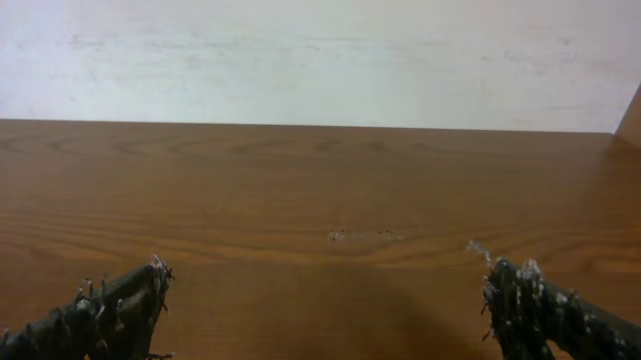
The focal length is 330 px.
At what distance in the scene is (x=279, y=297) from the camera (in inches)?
11.21

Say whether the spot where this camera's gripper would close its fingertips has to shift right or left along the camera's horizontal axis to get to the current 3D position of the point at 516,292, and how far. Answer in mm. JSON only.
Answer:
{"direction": "right", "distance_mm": 50}

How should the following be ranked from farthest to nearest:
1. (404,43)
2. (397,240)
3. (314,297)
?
1. (404,43)
2. (397,240)
3. (314,297)

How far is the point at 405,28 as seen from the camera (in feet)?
1.701

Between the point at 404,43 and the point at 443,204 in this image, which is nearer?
the point at 443,204

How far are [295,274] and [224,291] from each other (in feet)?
0.215

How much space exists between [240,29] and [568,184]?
21.20 inches

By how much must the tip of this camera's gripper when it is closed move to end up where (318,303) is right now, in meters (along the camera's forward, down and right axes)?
(0.185, 0.073, 0.001)

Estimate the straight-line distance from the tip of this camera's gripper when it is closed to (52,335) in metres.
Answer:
0.060

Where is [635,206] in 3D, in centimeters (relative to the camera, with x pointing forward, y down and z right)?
(40.3, 3.5, 39.8)

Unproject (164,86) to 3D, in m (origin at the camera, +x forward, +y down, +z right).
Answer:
(0.574, -0.164, -0.271)

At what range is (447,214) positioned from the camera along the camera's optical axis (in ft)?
1.261

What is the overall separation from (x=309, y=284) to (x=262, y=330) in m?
0.059

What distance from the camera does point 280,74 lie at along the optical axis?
22.01 inches

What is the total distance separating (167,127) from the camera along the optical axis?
590 mm

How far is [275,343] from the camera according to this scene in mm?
249

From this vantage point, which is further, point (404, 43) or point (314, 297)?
point (404, 43)

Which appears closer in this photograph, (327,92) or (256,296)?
(256,296)

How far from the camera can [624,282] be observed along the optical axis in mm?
302

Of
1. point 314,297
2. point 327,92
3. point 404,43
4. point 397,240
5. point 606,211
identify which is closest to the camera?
point 314,297

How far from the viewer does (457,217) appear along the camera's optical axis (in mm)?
381

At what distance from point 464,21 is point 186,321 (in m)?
0.557

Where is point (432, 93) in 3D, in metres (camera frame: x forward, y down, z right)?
(0.569, -0.150, 0.201)

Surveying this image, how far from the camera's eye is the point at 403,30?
0.519m

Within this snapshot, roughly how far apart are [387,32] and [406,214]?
310 mm

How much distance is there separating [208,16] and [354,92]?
267 mm

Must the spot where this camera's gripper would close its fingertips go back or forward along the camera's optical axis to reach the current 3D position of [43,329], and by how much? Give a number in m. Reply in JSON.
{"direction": "back", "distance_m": 0.033}
